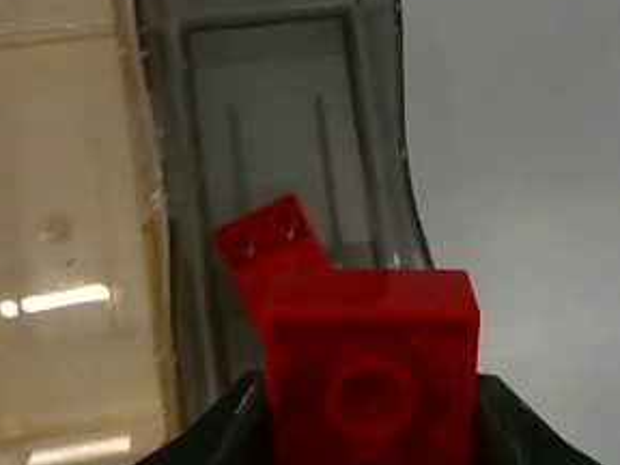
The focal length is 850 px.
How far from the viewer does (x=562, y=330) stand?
31.2 cm

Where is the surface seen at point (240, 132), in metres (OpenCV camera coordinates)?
(-0.025, -0.036, 0.317)

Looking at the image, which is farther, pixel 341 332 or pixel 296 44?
pixel 296 44

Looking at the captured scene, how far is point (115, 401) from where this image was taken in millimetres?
300

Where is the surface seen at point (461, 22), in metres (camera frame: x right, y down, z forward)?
(0.059, -0.081, 0.329)

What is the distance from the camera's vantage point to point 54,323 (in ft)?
0.997

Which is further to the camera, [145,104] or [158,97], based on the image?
[158,97]

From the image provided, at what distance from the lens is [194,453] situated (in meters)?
0.104

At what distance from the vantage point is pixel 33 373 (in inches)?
11.85

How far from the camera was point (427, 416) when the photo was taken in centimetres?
12.6

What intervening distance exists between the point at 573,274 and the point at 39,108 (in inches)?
8.11

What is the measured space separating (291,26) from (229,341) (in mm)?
120

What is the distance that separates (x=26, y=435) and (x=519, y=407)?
224 mm

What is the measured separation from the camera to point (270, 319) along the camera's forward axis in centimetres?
12.3

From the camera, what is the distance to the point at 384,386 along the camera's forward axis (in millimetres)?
125

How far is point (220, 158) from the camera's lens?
0.315 meters

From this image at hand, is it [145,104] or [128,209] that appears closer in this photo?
[145,104]

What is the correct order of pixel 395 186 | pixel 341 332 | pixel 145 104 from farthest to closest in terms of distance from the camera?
1. pixel 395 186
2. pixel 145 104
3. pixel 341 332

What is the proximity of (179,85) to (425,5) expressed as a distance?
99 millimetres

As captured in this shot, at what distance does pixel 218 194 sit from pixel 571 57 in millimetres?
147

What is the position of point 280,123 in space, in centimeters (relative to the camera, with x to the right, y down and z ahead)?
(-1.0, -4.0, 31.8)

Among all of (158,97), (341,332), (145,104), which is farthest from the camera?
(158,97)

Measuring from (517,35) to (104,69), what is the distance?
0.157m
